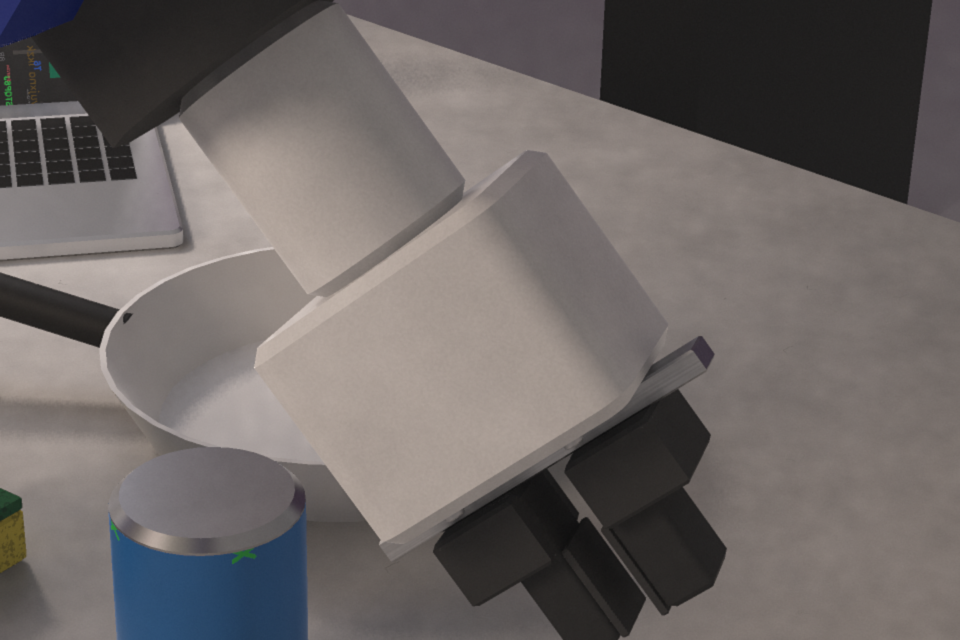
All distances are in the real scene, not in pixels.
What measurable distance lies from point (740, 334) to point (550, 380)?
2.393 feet

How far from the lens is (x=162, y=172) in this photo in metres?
1.322

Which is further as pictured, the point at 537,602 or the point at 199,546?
the point at 199,546

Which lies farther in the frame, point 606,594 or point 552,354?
point 606,594

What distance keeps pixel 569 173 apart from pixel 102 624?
1.830 feet

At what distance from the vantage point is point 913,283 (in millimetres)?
1231

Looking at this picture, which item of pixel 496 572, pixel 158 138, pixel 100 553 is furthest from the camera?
pixel 158 138

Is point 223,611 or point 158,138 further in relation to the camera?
point 158,138

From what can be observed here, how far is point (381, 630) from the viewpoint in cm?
90.8

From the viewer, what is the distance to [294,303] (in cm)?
114.7

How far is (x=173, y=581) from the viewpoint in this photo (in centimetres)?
77.2

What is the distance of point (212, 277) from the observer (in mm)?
1127

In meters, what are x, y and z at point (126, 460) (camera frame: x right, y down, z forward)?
(-0.172, 0.068, 1.030)

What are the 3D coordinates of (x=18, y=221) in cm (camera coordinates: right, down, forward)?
(-27.3, -5.8, 125.1)

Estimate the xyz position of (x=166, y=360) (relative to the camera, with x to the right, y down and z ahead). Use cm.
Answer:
(-16.2, 2.1, 109.2)

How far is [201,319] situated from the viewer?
1119 millimetres

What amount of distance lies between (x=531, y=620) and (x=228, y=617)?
0.180 m

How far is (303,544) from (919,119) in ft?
8.345

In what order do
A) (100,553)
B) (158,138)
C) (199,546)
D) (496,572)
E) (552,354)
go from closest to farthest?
(552,354), (496,572), (199,546), (100,553), (158,138)

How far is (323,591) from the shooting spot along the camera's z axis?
36.75 inches

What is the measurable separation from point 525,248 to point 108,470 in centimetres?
61.1

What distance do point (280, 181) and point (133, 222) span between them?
812 mm

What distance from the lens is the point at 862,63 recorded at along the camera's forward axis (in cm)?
258.8
